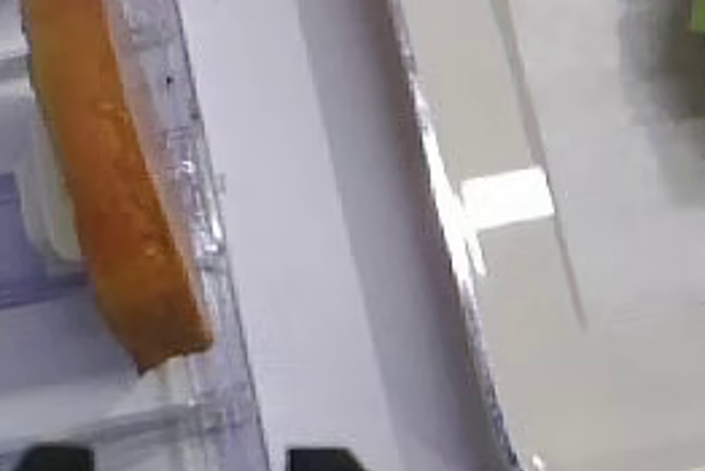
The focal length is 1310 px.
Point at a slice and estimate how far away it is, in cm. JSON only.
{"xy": [90, 82], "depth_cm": 26.3}
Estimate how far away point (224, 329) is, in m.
0.35
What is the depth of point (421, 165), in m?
0.35
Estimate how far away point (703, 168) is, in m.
0.34
